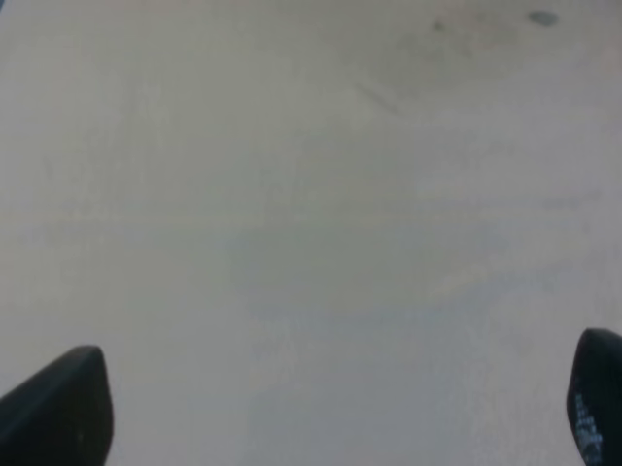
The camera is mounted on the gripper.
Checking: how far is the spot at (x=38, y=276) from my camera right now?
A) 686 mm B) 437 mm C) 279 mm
B
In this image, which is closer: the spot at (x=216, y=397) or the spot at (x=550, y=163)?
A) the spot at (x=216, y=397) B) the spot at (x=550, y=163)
A
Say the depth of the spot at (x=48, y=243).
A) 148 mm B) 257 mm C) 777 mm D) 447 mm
D
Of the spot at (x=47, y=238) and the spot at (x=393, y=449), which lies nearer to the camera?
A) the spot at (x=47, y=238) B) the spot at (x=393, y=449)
B
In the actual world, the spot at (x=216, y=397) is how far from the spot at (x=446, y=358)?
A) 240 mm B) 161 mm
B
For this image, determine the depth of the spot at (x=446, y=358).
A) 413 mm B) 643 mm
A
